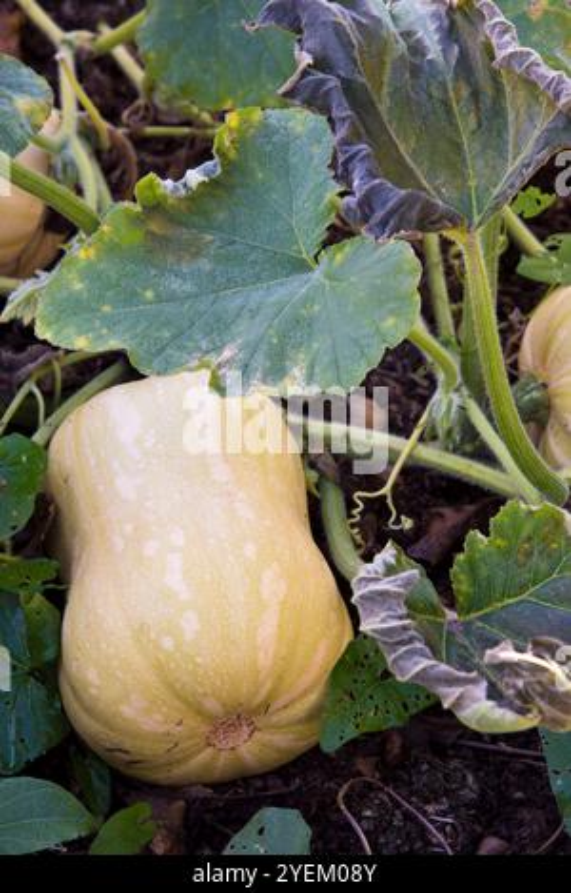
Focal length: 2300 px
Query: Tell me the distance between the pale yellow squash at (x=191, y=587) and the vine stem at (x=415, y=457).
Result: 0.17 metres
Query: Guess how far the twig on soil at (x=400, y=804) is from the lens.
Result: 1.29 metres
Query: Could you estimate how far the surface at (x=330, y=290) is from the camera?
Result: 1.12 metres
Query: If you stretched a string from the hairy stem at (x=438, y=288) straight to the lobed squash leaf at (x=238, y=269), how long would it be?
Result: 0.30 metres
